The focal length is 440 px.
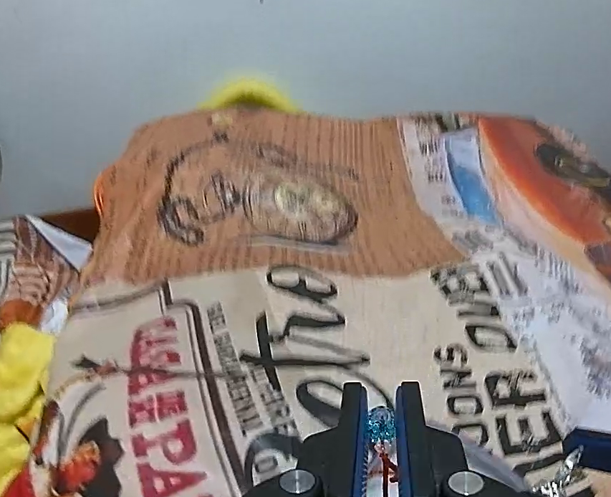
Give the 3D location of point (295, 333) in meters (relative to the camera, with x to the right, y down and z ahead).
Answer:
(-0.008, 0.061, 0.317)

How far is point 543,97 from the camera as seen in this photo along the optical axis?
1294 mm

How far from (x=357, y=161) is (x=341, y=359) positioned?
389 millimetres

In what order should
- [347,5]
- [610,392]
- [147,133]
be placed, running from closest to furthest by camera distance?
1. [610,392]
2. [147,133]
3. [347,5]

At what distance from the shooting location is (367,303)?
34.1 centimetres

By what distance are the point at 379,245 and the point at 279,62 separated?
3.082ft

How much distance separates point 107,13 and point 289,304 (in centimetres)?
118.3

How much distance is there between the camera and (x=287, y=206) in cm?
48.5

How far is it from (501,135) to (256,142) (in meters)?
0.38

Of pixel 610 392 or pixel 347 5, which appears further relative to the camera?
pixel 347 5

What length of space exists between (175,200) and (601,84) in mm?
1524

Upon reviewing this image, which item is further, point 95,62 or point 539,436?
point 95,62

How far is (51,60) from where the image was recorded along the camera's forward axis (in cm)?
111.1

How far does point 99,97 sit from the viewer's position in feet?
3.95

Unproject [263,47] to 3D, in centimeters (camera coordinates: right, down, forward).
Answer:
(-14.0, -57.8, 118.3)

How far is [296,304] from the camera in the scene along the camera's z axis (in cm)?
34.3

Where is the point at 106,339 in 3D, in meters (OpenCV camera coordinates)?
(-0.164, 0.069, 0.327)

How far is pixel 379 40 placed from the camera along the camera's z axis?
1.19 m

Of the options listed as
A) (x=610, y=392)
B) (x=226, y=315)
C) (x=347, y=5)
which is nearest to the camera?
(x=610, y=392)

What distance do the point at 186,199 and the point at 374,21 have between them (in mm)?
966

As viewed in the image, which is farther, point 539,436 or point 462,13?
point 462,13

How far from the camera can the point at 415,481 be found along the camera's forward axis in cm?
7.6

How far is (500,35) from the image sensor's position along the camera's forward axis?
1.17 m
